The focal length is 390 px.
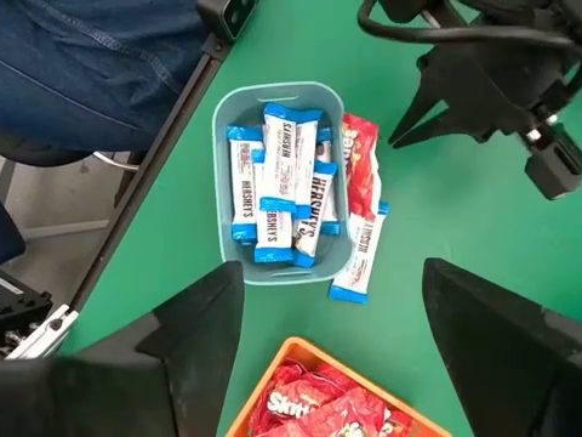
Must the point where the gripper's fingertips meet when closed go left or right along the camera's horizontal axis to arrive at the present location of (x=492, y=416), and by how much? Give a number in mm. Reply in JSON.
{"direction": "right", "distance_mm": 28}

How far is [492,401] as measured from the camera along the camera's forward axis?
0.248ft

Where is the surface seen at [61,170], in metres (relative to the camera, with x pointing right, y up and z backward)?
(-0.685, 0.143, -1.173)

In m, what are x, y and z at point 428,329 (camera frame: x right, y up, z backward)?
(0.125, -0.101, -0.358)

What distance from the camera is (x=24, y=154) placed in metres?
0.605

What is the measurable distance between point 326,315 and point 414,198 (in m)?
0.133

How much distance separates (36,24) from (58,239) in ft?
2.906

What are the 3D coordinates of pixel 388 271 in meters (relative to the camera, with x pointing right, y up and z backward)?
(0.089, -0.048, -0.361)

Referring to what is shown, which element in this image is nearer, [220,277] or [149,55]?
[220,277]

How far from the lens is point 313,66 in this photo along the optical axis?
36.8 cm

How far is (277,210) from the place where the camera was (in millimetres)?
329

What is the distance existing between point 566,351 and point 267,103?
296 millimetres

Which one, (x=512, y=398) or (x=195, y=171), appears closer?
(x=512, y=398)

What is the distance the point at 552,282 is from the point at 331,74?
0.906 feet

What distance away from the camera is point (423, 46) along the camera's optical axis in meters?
0.364

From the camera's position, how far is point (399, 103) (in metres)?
0.364

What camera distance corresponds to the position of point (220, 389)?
85 millimetres

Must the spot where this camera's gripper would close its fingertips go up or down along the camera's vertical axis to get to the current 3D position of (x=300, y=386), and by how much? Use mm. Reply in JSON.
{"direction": "down", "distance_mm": 119}

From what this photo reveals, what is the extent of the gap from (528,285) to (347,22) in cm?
29.3

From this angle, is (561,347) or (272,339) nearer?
(561,347)

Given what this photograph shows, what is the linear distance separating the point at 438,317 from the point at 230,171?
0.866ft

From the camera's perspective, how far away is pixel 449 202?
0.360 m

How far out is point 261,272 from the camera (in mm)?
331

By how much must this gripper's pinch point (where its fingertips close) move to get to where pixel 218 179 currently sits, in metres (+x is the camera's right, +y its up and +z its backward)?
(-0.068, 0.050, -0.206)

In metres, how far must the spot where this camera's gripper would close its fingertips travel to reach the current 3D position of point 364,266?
0.251

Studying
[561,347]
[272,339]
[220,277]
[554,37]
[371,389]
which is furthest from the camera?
[272,339]

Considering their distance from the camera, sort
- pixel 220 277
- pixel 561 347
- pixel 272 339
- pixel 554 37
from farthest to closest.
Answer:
pixel 272 339, pixel 554 37, pixel 220 277, pixel 561 347
